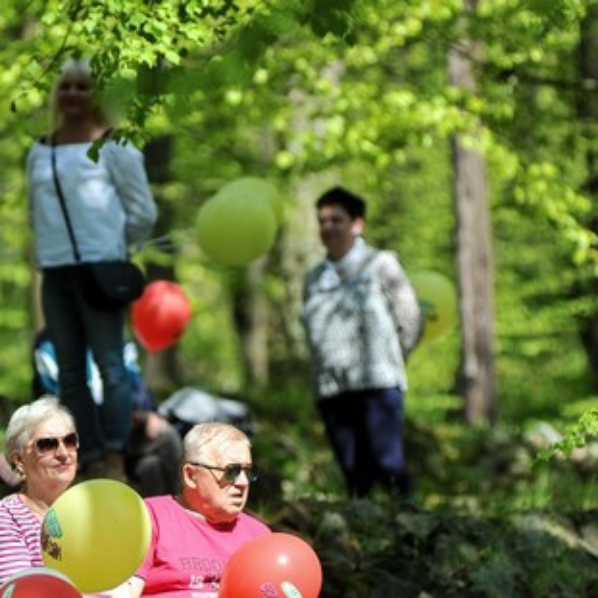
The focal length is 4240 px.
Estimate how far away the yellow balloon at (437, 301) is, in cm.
2456.2
